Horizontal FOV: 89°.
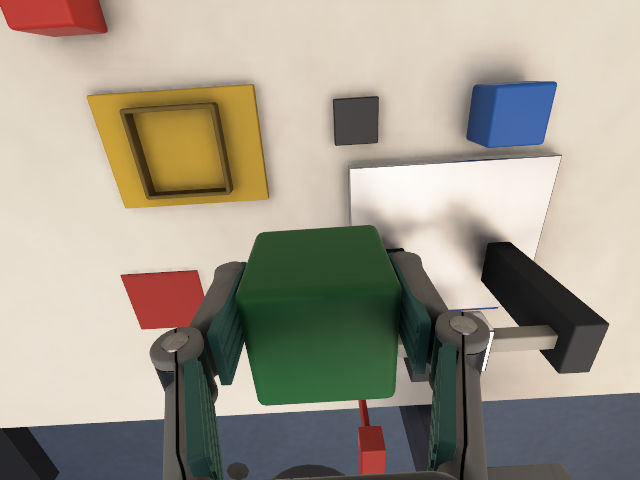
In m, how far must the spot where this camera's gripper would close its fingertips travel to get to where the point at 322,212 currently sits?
0.295

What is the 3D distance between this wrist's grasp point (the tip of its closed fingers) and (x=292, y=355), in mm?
26

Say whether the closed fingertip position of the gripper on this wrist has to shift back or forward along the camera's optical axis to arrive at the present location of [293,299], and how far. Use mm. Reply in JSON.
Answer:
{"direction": "back", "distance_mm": 21}

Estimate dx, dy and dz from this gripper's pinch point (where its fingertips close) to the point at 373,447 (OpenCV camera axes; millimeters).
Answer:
(51, 174, 174)

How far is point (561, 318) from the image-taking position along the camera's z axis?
300 millimetres

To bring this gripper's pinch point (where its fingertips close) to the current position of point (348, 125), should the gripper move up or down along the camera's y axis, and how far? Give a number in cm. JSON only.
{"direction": "up", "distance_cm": 15.2}

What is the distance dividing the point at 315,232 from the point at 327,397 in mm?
72

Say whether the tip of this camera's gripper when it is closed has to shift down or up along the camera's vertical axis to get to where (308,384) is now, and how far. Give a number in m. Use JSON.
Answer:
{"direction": "down", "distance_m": 0.036}

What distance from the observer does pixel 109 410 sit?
58.6cm

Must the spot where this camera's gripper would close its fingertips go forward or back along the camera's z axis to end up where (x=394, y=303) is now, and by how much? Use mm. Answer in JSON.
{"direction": "back", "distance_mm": 20}

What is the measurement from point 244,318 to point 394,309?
5.4 centimetres

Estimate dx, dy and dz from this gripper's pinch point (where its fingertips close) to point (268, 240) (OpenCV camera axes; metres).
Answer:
(-0.023, -0.023, 0.015)

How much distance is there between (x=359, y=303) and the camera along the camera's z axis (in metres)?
0.114

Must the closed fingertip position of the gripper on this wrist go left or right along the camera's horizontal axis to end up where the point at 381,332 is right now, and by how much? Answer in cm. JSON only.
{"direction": "right", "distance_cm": 2.3}

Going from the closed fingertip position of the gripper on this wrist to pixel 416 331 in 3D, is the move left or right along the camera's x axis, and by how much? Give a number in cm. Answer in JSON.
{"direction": "right", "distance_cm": 3.1}

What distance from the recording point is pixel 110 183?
0.402 metres

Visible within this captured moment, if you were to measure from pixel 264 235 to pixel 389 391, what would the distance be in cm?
8.8

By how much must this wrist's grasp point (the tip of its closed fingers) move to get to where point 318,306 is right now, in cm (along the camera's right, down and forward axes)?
(0.0, 0.0, -2.0)

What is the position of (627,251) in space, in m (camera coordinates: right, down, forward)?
(0.434, 0.016, 0.458)

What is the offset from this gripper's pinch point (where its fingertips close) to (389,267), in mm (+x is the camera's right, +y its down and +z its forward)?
(27, -13, -11)
